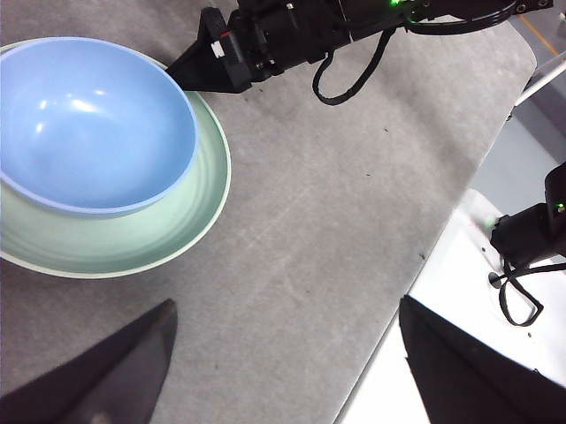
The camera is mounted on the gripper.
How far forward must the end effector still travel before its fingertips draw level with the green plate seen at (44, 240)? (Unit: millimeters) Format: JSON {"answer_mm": 133}
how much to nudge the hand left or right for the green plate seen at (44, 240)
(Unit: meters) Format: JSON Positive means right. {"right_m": -0.160}
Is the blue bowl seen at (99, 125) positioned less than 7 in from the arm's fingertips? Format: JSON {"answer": false}
